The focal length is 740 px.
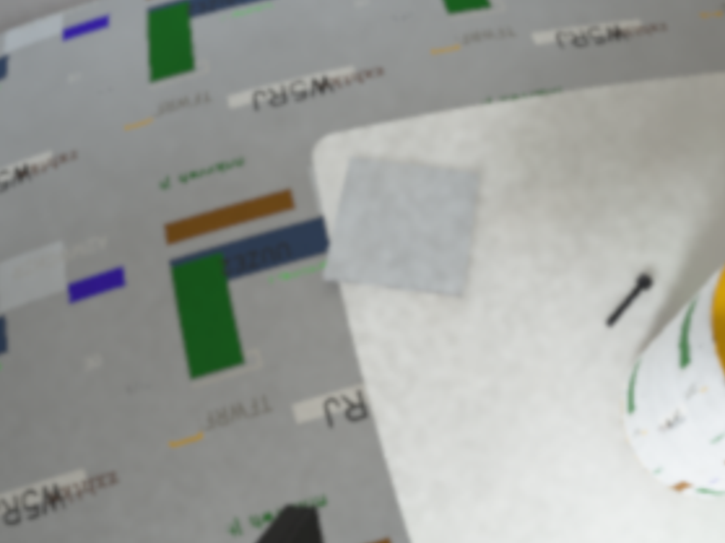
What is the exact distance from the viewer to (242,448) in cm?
29.9

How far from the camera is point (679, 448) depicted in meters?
0.238

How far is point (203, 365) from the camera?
1.032ft

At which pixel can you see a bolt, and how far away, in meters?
(630, 300), 0.306 meters

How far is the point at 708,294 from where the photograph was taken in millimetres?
206

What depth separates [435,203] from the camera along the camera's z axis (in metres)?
0.332

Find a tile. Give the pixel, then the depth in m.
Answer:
[404,227], 0.328 m

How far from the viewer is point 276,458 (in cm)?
29.6

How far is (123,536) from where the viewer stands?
287mm
